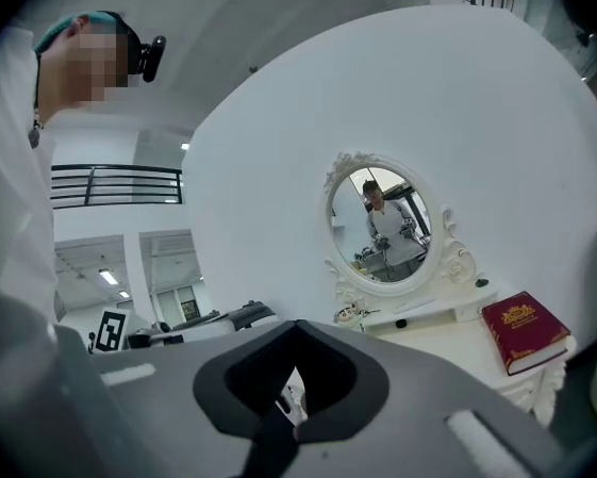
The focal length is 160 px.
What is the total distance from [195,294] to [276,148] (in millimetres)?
6770

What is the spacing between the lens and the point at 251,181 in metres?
1.156

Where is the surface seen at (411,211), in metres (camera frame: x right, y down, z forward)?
(0.484, -0.122, 0.609)

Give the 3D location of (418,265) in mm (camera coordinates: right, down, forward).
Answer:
(513, 110, 591)

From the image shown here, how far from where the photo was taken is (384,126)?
0.602 meters

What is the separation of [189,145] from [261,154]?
2.024m

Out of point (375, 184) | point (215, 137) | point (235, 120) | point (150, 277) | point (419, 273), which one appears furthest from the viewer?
point (150, 277)

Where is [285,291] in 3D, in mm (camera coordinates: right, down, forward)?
(-85, 346, 1035)

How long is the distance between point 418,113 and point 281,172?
2.623 feet

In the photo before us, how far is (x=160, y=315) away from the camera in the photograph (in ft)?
16.521

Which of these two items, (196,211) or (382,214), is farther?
(196,211)

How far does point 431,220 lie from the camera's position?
21.18 inches

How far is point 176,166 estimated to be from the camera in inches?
161.58

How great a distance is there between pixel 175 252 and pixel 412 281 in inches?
153.89

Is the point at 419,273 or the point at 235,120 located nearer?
the point at 419,273

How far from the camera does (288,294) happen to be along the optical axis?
1019mm

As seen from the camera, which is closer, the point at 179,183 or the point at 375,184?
the point at 375,184

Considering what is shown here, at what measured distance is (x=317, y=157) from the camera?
2.695ft

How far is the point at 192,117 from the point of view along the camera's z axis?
321.0cm

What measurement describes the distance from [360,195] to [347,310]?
53.2 centimetres

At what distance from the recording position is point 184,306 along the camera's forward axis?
5.422m

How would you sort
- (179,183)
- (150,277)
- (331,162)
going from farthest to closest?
(150,277) > (179,183) > (331,162)

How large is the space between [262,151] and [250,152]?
14.3 centimetres
